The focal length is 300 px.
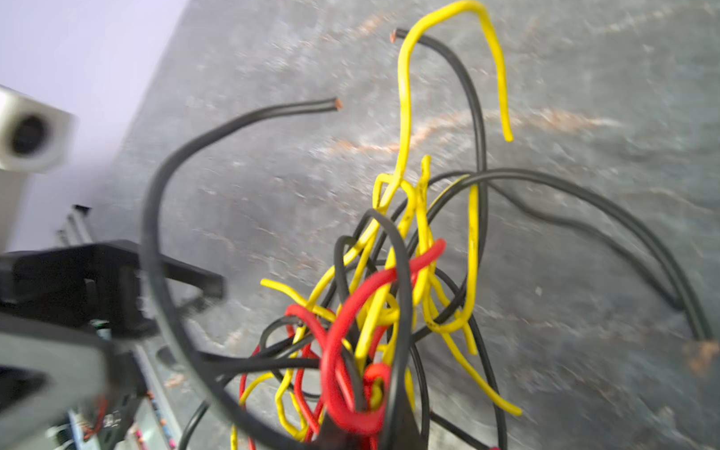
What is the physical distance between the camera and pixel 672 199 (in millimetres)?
120

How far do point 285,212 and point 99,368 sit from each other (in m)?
0.16

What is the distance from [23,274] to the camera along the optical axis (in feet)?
0.48

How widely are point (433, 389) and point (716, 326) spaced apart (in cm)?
11.3

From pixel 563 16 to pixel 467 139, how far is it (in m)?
0.08

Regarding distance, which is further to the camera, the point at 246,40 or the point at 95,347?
the point at 246,40

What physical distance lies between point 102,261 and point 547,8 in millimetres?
302

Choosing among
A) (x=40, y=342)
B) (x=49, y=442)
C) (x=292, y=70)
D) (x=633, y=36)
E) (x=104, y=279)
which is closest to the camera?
(x=40, y=342)

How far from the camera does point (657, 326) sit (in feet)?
0.38

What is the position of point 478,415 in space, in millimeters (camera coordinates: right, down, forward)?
(56, 83, 144)

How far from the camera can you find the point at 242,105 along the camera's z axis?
0.32 m

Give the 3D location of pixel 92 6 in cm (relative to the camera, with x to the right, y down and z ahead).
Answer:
(-40.0, -30.7, 44.0)

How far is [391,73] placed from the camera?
214 mm

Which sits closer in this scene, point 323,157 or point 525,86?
point 525,86

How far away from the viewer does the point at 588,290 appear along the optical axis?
0.426 ft

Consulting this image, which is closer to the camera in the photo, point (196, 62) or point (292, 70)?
point (292, 70)

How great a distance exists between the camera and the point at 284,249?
0.23 metres

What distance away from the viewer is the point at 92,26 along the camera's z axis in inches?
17.59

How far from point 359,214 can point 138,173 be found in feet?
1.27

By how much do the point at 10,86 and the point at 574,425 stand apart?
691mm

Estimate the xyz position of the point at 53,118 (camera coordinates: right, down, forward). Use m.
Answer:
(-0.152, -0.050, 0.149)

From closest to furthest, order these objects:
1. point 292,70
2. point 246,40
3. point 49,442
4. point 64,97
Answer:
1. point 292,70
2. point 246,40
3. point 49,442
4. point 64,97

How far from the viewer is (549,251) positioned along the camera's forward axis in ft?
0.46
